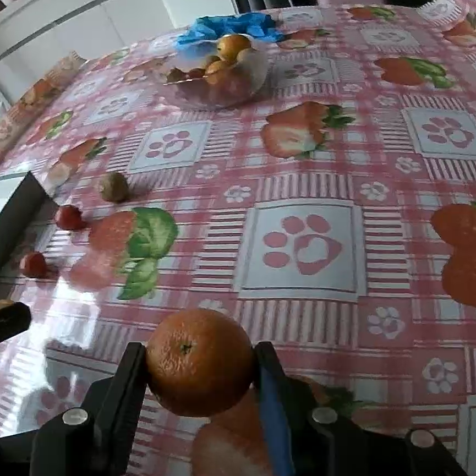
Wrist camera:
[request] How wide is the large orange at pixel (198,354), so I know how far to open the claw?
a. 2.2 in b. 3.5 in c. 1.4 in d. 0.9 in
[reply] c.
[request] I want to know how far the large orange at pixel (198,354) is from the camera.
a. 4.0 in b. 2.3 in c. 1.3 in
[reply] a.
